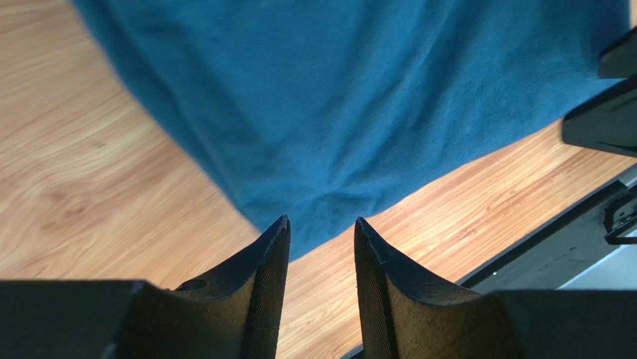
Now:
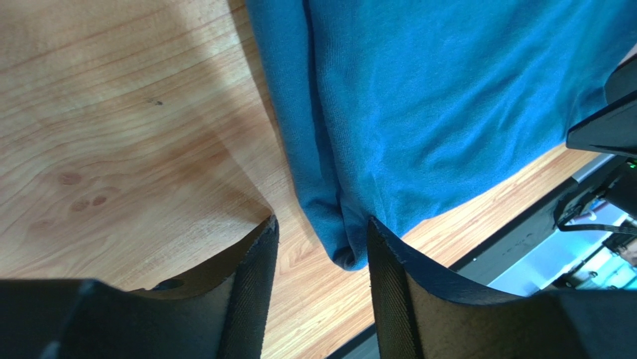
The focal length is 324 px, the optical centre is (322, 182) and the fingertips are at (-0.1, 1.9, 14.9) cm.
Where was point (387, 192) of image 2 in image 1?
[311, 196]
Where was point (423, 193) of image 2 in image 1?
[350, 193]
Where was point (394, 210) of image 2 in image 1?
[324, 211]
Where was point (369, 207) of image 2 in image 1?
[295, 209]
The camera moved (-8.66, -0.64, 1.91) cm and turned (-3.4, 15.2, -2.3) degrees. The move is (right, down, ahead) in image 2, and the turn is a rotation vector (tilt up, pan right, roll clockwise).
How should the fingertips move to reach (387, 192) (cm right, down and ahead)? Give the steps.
Same point in image 1: (311, 196)
Lens distortion: small
Without the rotation = (311, 196) rotated by (3.4, -15.2, 2.3) degrees = (222, 175)
Parallax in x = 222 - 387 = -165 px
Pixels from centre = 222 - 322 = -100 px
Depth = (focal length * move right - pixels from centre * move ahead) / parallax = (324 * (-8.66) - (-100) * 1.91) / (-165) = (-2805.84 - (-191)) / (-165) = -2614.84 / (-165) = 15.8 cm
Right of the camera = (x - centre x) * depth / focal length = (387 - 322) * 15.8 / 324 = 3.2 cm
Down from the camera = (y - centre y) * depth / focal length = (192 - 182) * 15.8 / 324 = 0.5 cm
From the fingertips = (right, down, depth) - fingertips = (3.2, 0.5, 15.8) - (-0.1, 1.9, 14.9) = (3.3, -1.4, 0.9) cm
Between the fingers? no
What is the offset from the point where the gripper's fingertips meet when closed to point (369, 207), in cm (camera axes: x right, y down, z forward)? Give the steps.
Same point in image 1: (295, 209)
Lens distortion: small
Without the rotation = (295, 209) rotated by (3.4, -15.2, 2.3) degrees = (204, 188)
Parallax in x = 204 - 369 = -165 px
Pixels from centre = 204 - 322 = -118 px
Depth = (focal length * move right - pixels from centre * move ahead) / parallax = (324 * (-8.66) - (-118) * 1.91) / (-165) = (-2805.84 - (-225.38)) / (-165) = -2580.46 / (-165) = 15.6 cm
Right of the camera = (x - centre x) * depth / focal length = (369 - 322) * 15.6 / 324 = 2.3 cm
Down from the camera = (y - centre y) * depth / focal length = (207 - 182) * 15.6 / 324 = 1.2 cm
From the fingertips = (right, down, depth) - fingertips = (2.3, 1.2, 15.6) - (-0.1, 1.9, 14.9) = (2.4, -0.7, 0.7) cm
Between the fingers? maybe
